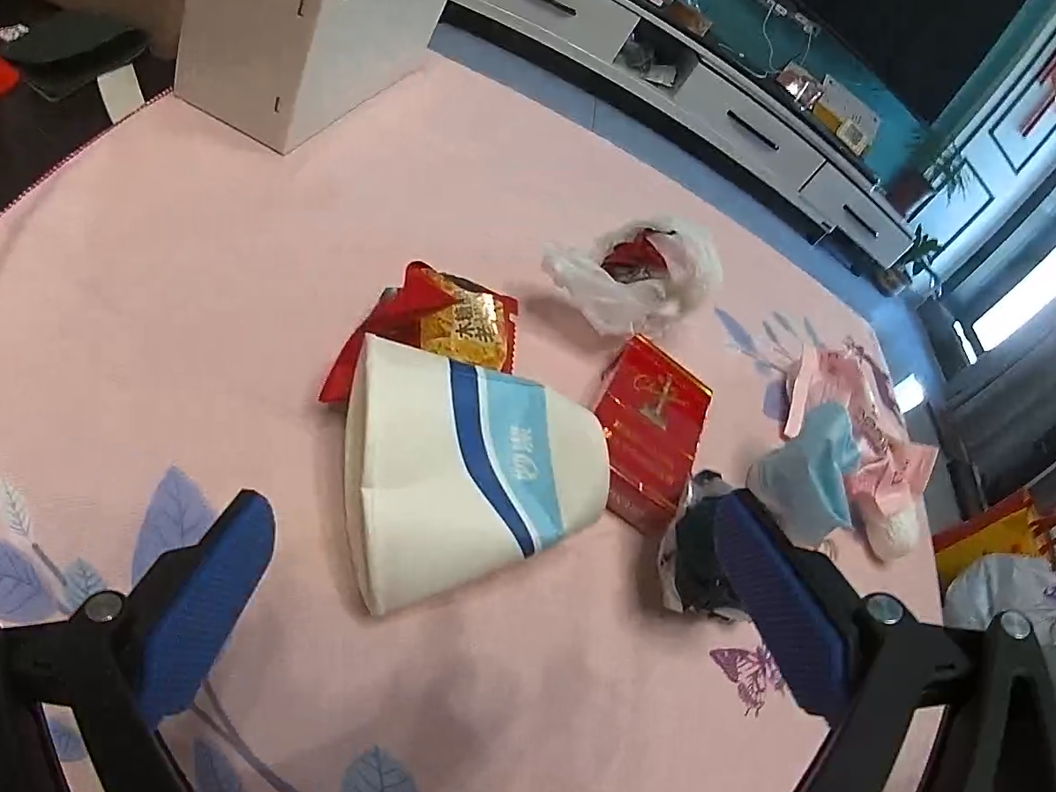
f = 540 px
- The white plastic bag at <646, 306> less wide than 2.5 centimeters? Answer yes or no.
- no
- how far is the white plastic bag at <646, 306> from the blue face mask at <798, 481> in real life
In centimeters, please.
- about 12.6 centimeters
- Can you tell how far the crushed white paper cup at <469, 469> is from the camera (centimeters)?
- about 17.1 centimeters
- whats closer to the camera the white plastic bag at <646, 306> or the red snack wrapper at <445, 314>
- the red snack wrapper
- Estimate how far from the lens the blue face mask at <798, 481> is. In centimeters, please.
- about 24.5 centimeters
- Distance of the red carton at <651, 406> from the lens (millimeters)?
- about 249 millimeters
